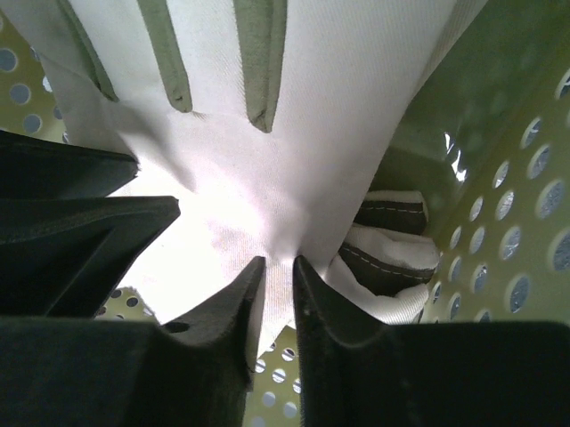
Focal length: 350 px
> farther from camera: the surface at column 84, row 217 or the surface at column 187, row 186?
surface at column 187, row 186
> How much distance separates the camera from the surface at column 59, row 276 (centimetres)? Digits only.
12.0
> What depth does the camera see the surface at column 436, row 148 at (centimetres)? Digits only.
13.4
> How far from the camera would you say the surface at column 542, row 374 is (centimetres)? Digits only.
3.0
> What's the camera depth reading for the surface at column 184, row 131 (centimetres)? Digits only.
13.7
